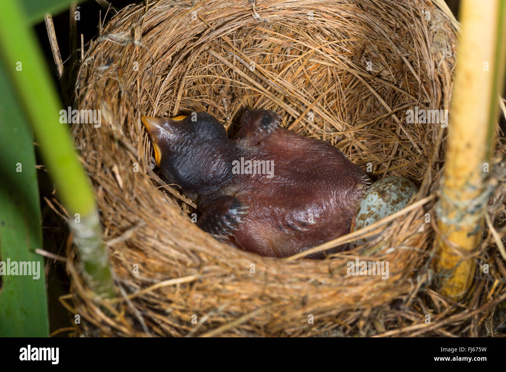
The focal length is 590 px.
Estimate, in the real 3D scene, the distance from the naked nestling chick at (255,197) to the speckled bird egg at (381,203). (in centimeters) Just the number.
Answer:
2.9
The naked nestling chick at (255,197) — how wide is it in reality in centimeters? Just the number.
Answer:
3.0
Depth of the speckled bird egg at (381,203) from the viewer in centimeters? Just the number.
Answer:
12.0
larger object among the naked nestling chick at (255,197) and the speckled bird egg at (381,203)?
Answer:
naked nestling chick
